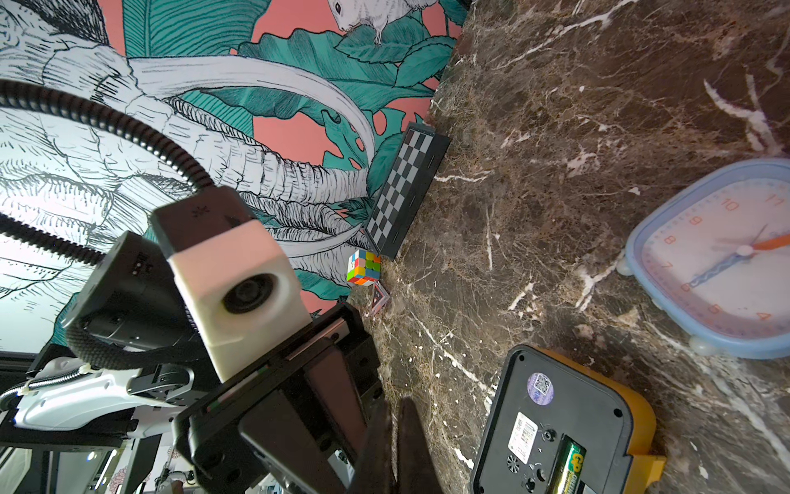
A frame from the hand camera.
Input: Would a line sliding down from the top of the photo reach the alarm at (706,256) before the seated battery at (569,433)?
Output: yes
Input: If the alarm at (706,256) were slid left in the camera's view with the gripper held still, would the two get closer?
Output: yes
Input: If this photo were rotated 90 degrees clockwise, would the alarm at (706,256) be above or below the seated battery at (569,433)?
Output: below
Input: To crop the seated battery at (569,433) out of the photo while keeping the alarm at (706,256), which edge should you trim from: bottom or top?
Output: bottom
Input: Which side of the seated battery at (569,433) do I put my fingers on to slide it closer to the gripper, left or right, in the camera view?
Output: right
